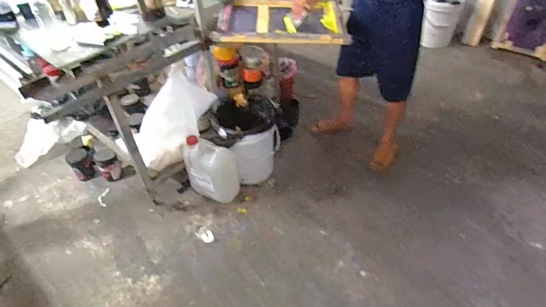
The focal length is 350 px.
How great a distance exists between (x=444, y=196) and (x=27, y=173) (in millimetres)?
1984

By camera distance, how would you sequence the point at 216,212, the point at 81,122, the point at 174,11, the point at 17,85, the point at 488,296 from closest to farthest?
the point at 17,85 → the point at 488,296 → the point at 174,11 → the point at 216,212 → the point at 81,122

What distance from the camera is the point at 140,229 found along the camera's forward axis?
5.161 ft

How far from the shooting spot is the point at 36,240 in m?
1.539

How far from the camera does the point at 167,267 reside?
1432 millimetres

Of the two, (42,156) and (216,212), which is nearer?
(216,212)

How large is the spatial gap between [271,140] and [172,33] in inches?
36.50

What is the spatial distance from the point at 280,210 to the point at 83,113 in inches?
42.92

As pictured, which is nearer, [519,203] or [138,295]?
[138,295]

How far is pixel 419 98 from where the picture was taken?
2.075m

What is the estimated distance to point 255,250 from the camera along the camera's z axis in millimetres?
1495

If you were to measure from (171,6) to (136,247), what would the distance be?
1.016 meters

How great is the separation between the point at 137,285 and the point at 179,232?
26.9cm

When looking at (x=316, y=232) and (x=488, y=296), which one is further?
(x=316, y=232)

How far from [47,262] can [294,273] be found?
1.010 metres

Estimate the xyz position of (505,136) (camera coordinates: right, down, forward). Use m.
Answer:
(1.241, -0.092, 1.883)

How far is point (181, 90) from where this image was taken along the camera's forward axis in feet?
4.696

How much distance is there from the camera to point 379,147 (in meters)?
1.792

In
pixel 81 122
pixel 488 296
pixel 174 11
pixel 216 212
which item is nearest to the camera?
pixel 488 296

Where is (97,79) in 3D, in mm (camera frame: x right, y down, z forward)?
(-606, -256, 1224)

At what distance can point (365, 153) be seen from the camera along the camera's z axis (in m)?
1.814

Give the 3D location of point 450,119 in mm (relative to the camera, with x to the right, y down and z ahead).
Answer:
(1109, -213, 2207)

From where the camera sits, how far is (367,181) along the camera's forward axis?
172.6cm
